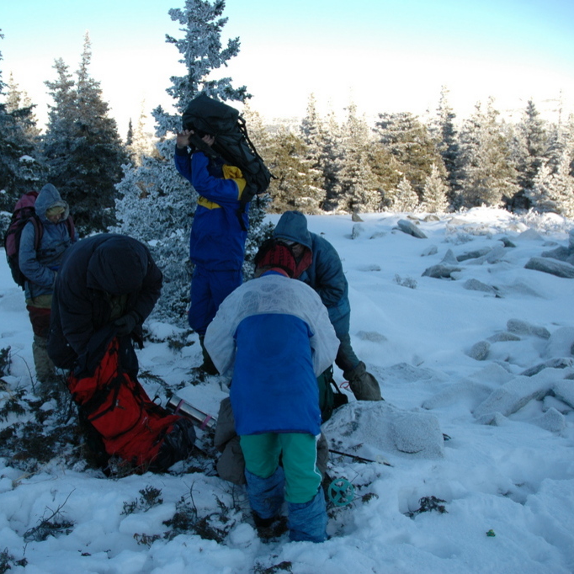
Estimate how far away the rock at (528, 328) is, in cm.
540.0
